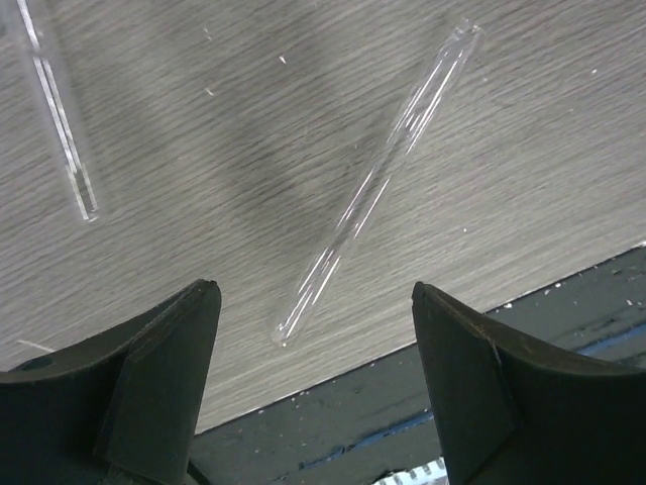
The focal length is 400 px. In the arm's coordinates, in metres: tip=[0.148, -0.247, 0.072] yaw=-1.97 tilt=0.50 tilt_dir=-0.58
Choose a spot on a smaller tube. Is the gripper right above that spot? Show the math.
Smaller tube: at (420, 106)
Spot straight below the gripper: (304, 236)
Offset right in the image ≈ 0.053 m
Offset up in the image ≈ 0.064 m
Image right, in the arm's axes = (cos(yaw), sin(yaw)) = (cos(-1.97), sin(-1.97)) = (-0.389, -0.921)
Image up, in the arm's axes = (-sin(yaw), cos(yaw)) = (0.921, -0.389)
Move = offset right × image right + offset up × image up = 0.053 × (-0.389, -0.921) + 0.064 × (0.921, -0.389) = (0.038, -0.074) m
Goal = tip + move = (0.148, -0.247) + (0.038, -0.074) = (0.186, -0.321) m
Length of the move = √(0.038² + (-0.074)²) = 0.083 m
Lined up (within 0.02 m)? 0.083 ≥ 0.02, so no
